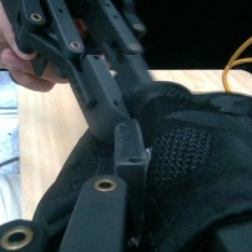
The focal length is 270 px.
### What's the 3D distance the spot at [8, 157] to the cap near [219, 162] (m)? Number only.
1.210

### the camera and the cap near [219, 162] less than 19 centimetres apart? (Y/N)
Y

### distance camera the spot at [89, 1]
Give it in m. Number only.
0.179

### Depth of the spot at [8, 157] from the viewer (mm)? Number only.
1154

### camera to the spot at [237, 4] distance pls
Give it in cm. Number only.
135.4

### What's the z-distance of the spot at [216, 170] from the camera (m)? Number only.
0.076

